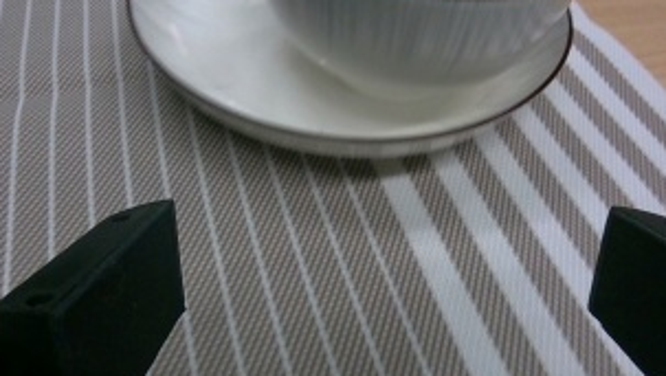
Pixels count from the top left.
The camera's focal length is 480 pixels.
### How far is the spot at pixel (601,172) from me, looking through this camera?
Approximately 19 centimetres

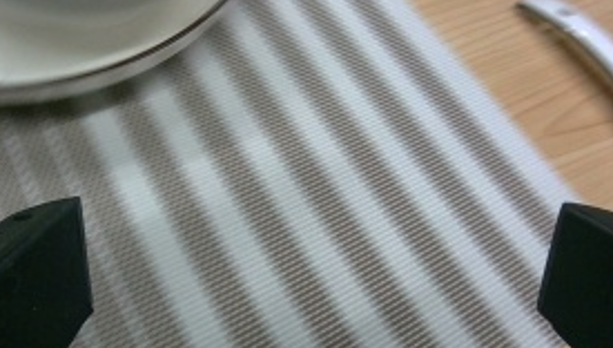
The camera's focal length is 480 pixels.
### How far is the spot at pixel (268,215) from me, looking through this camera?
Approximately 16 centimetres

